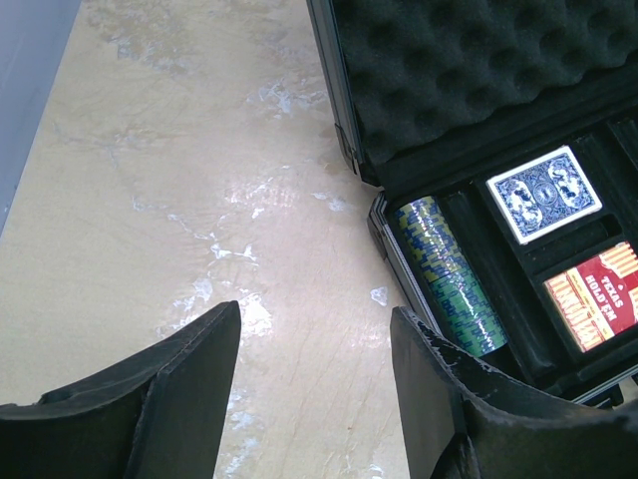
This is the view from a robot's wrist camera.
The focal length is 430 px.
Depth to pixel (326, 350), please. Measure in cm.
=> 36.9
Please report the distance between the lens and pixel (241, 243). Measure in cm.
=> 39.0
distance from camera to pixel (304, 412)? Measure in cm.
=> 35.7
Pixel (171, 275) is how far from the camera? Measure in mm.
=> 382
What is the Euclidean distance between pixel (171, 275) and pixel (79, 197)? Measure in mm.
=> 114
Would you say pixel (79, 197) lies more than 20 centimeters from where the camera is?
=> Yes.
